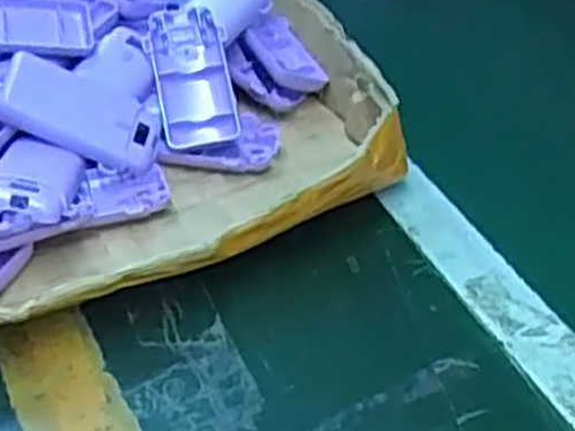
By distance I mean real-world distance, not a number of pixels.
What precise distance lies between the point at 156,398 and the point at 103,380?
30 mm

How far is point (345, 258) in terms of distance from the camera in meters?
0.517

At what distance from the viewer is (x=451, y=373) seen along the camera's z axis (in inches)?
18.34

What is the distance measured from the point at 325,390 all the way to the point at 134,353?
0.332 ft

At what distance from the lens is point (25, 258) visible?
1.592 feet

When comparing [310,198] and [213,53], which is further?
[213,53]

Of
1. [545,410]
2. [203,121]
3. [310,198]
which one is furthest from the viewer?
[203,121]

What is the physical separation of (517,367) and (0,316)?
26.0 centimetres

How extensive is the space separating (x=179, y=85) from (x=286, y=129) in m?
0.077

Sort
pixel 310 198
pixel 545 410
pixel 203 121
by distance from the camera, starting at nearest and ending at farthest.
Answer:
pixel 545 410, pixel 310 198, pixel 203 121

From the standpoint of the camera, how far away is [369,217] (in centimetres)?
54.7

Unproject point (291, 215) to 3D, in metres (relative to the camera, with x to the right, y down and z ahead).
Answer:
(0.002, 0.000, 0.489)

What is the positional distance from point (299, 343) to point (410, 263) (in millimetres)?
93

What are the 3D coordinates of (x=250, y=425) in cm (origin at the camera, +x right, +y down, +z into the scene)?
(-1.8, 10.1, 43.1)

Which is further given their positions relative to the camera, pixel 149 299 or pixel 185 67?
pixel 185 67

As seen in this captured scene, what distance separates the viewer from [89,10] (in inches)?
24.03

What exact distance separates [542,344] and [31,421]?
264 mm

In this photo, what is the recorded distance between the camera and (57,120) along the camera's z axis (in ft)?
1.739

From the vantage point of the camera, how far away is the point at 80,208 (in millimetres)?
496

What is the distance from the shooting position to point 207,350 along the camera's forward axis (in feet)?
1.531

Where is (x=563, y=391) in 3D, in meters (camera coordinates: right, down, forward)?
(0.140, 0.089, 0.454)

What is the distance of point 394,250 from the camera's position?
0.530 meters

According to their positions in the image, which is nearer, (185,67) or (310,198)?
(310,198)
